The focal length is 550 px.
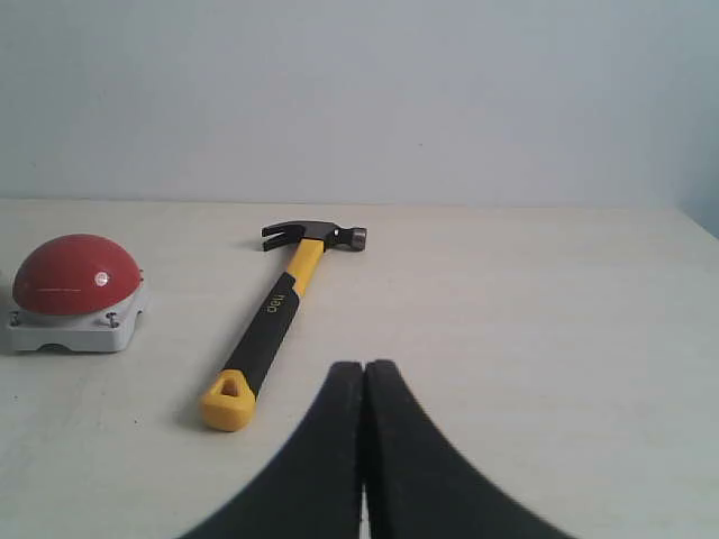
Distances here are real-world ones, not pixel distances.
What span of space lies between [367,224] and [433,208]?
97 millimetres

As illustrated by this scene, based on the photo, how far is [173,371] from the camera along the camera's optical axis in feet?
1.344

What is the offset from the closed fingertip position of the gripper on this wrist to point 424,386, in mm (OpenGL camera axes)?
(46, -67, -281)

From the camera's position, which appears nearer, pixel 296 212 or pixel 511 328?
pixel 511 328

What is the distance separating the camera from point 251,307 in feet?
1.596

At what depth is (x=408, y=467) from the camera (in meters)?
0.076

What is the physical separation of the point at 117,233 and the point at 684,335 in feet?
1.838

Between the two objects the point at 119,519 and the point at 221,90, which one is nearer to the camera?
the point at 119,519

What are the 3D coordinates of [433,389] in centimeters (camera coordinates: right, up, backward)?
(5.4, -10.2, -39.9)

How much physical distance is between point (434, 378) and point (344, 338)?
0.269 ft

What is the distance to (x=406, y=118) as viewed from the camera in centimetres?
64.3

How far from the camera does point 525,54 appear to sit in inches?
24.01

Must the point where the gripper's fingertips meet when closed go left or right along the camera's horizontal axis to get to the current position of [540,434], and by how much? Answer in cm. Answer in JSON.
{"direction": "right", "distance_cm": 11.8}

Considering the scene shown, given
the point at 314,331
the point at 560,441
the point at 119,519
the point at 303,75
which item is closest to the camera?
the point at 119,519

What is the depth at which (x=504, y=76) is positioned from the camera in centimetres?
62.2

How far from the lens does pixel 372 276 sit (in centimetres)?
53.7

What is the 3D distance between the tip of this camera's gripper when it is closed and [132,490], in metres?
0.261

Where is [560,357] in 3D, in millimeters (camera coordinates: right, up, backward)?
(158, -86, -436)

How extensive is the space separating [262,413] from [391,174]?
0.381 metres

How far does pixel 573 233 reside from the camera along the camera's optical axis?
64.2 centimetres

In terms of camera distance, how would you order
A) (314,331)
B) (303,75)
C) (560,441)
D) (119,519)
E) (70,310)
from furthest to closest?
(303,75), (314,331), (70,310), (560,441), (119,519)

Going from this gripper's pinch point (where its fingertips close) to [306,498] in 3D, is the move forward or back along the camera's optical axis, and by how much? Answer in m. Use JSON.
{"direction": "back", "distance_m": 0.051}

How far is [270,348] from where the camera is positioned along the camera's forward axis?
15.59 inches

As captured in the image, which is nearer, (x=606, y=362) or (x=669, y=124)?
(x=606, y=362)

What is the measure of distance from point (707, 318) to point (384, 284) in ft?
0.936

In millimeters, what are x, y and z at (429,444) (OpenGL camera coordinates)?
(11, -30, -83)

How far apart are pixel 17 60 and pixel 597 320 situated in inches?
25.30
